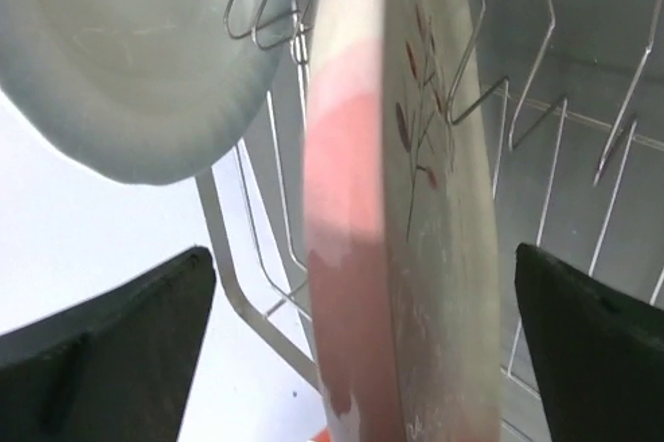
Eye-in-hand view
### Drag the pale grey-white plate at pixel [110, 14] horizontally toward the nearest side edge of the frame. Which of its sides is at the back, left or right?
right

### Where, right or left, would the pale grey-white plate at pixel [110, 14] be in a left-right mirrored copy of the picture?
right

